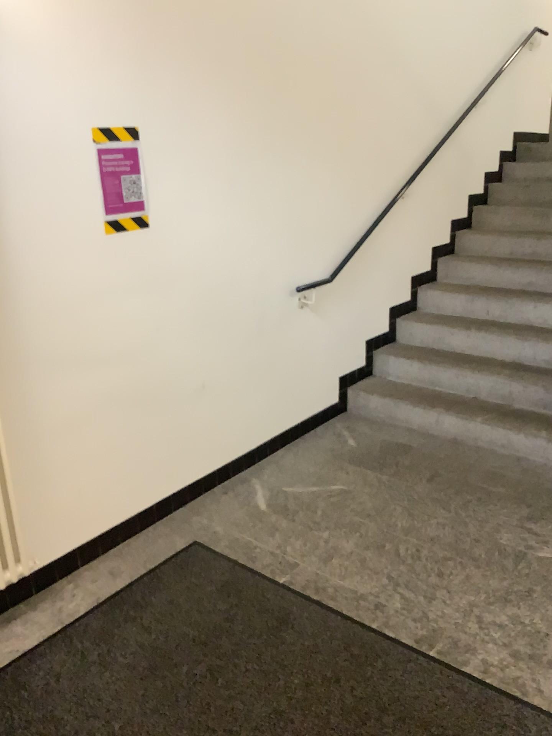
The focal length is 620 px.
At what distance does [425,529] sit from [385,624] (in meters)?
0.62

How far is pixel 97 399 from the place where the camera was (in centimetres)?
240

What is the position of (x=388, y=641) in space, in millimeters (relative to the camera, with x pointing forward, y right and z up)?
(2008, 368, -914)

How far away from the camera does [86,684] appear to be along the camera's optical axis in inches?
74.4

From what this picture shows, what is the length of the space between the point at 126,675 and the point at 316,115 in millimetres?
2645

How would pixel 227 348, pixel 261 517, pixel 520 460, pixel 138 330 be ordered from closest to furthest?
1. pixel 138 330
2. pixel 261 517
3. pixel 227 348
4. pixel 520 460

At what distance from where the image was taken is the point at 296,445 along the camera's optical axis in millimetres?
3432

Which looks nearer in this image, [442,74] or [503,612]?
[503,612]

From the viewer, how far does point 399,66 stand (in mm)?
3736

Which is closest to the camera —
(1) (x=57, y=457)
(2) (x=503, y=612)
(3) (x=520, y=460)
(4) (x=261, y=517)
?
(2) (x=503, y=612)

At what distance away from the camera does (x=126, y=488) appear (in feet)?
8.54

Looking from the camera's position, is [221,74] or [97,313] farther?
[221,74]

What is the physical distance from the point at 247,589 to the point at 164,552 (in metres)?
0.42

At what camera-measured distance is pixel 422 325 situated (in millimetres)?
4125

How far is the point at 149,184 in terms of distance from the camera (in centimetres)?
242

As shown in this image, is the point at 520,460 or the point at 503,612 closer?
the point at 503,612

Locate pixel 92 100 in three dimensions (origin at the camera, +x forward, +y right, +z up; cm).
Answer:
(215, -64, 90)

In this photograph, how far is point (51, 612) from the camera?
218cm

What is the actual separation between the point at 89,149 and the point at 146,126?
276 millimetres

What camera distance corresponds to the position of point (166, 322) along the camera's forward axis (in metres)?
2.62

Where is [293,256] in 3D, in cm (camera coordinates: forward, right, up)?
(325, 10, 55)

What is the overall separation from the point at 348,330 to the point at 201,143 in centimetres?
159

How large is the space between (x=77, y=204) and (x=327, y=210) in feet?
5.22
